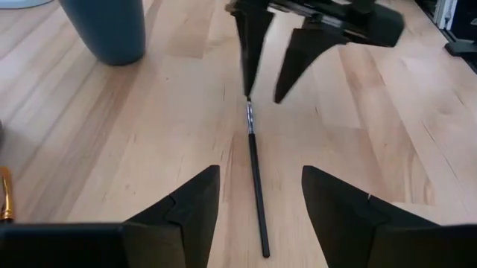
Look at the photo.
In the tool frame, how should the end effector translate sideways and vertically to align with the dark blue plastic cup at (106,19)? left: 135 mm / up: 81 mm
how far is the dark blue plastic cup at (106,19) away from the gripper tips 216 mm
